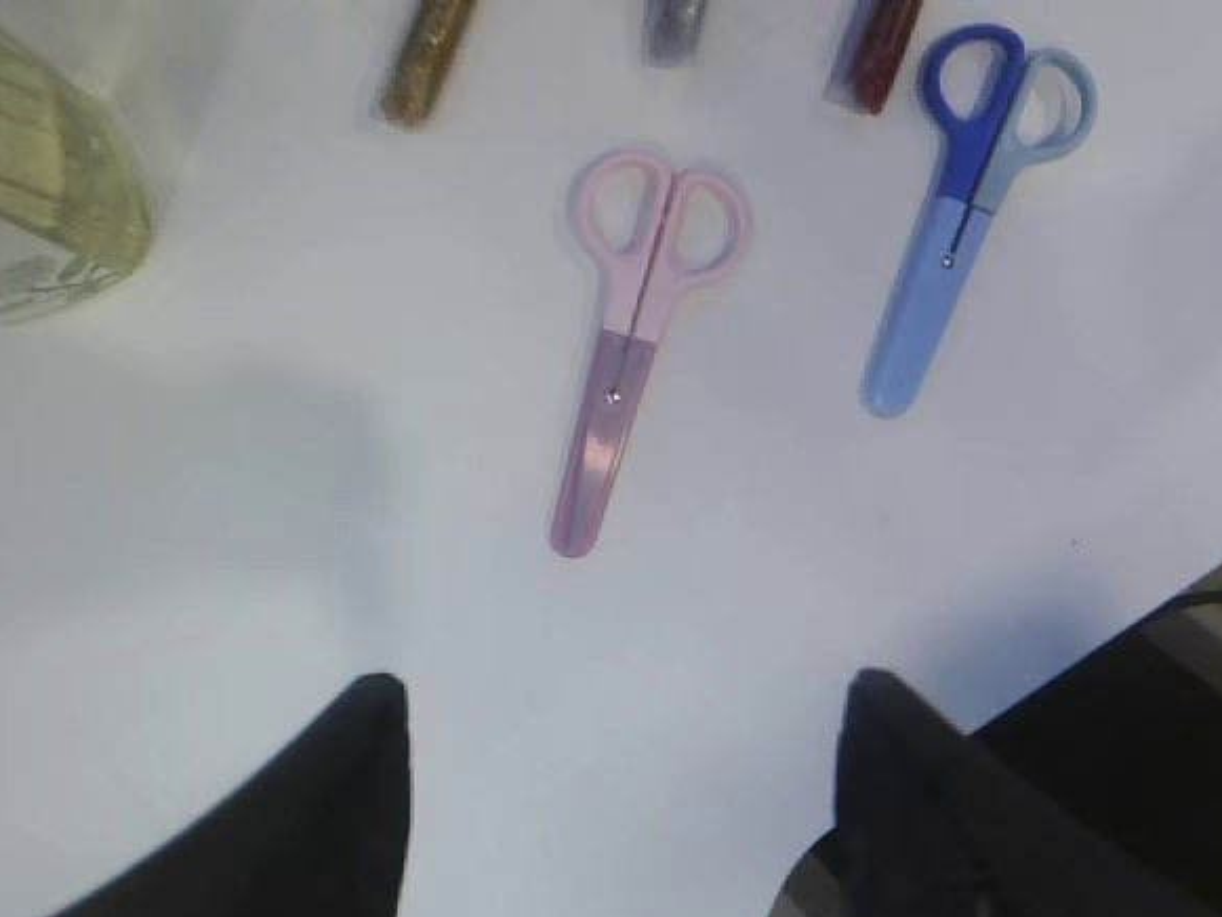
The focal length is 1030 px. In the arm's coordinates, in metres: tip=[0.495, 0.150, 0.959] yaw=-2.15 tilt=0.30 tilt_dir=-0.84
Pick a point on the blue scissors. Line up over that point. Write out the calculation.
Blue scissors: pixel (960, 230)
Spot straight below the gripper: (566, 524)
Error right in the picture ≈ 0.120 m
Error up in the picture ≈ 0.088 m
Picture right, in the arm's axes = (cos(yaw), sin(yaw)) = (cos(-2.15), sin(-2.15)) = (-0.547, -0.837)
Picture up, in the arm's axes = (-sin(yaw), cos(yaw)) = (0.837, -0.547)
Move = error right × picture right + error up × picture up = 0.120 × (-0.547, -0.837) + 0.088 × (0.837, -0.547) = (0.008, -0.149) m
New position = tip + move = (0.495, 0.150) + (0.008, -0.149) = (0.503, 0.001) m
Length of the move = √(0.008² + (-0.149)²) = 0.149 m
Lined up already (within 0.02 m)? 0.149 ≥ 0.02, so no
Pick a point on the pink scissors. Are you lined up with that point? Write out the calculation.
Pink scissors: pixel (625, 358)
Spot straight below the gripper: (566, 524)
Error right in the picture ≈ 0.018 m
Error up in the picture ≈ 0.049 m
Picture right, in the arm's axes = (cos(yaw), sin(yaw)) = (cos(-2.15), sin(-2.15)) = (-0.547, -0.837)
Picture up, in the arm's axes = (-sin(yaw), cos(yaw)) = (0.837, -0.547)
Move = error right × picture right + error up × picture up = 0.018 × (-0.547, -0.837) + 0.049 × (0.837, -0.547) = (0.031, -0.042) m
New position = tip + move = (0.495, 0.150) + (0.031, -0.042) = (0.526, 0.108) m
Length of the move = √(0.031² + (-0.042)²) = 0.052 m
Lined up (within 0.02 m)? 0.052 ≥ 0.02, so no
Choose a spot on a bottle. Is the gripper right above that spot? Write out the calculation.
Bottle: pixel (17, 167)
Spot straight below the gripper: (566, 524)
Error right in the picture ≈ -0.116 m
Error up in the picture ≈ 0.086 m
Picture right, in the arm's axes = (cos(yaw), sin(yaw)) = (cos(-2.15), sin(-2.15)) = (-0.547, -0.837)
Picture up, in the arm's axes = (-sin(yaw), cos(yaw)) = (0.837, -0.547)
Move = error right × picture right + error up × picture up = -0.116 × (-0.547, -0.837) + 0.086 × (0.837, -0.547) = (0.135, 0.050) m
New position = tip + move = (0.495, 0.150) + (0.135, 0.050) = (0.630, 0.200) m
Length of the move = √(0.135² + 0.050²) = 0.144 m
Lined up (within 0.02 m)? 0.144 ≥ 0.02, so no
